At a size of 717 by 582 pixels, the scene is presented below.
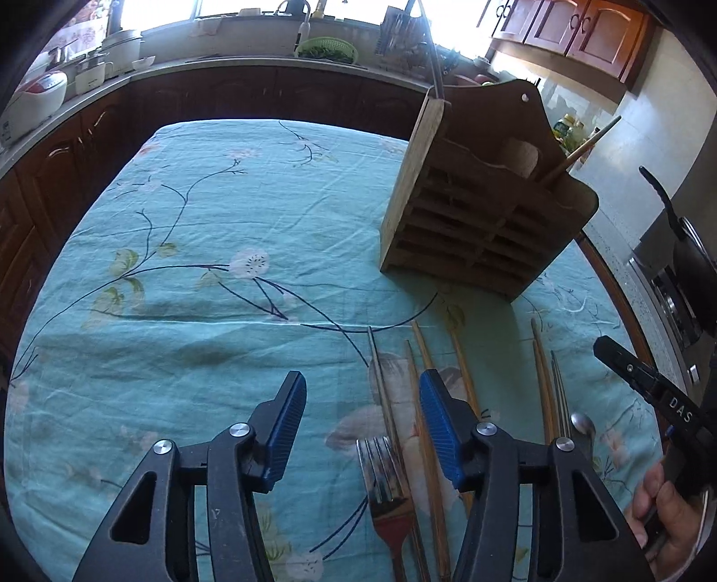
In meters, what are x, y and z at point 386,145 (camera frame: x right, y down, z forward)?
(0.040, -0.264, 0.405)

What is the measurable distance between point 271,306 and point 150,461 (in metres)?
0.141

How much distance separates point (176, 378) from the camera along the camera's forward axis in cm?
13.9

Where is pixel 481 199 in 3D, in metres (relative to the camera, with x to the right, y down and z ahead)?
(0.084, -0.074, 0.173)

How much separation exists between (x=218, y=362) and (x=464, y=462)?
0.147 meters

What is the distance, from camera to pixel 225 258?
20.0 centimetres

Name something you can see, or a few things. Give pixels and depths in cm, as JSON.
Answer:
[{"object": "metal chopstick", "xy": [381, 381], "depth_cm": 17.8}, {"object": "teal floral tablecloth", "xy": [188, 250], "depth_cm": 19.3}, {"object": "wooden utensil holder", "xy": [484, 220], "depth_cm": 18.8}, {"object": "fork", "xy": [381, 474], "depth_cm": 14.2}]

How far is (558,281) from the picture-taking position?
324 mm

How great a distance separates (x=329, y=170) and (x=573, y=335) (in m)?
0.366

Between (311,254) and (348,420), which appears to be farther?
(311,254)

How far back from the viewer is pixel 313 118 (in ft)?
3.336

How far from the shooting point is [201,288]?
0.585ft

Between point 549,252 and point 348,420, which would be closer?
point 348,420

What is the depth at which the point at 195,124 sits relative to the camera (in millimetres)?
326

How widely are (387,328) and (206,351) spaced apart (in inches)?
5.04

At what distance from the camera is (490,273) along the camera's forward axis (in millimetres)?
236

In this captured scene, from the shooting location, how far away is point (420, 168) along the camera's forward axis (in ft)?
0.535

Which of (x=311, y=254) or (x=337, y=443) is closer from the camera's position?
(x=337, y=443)
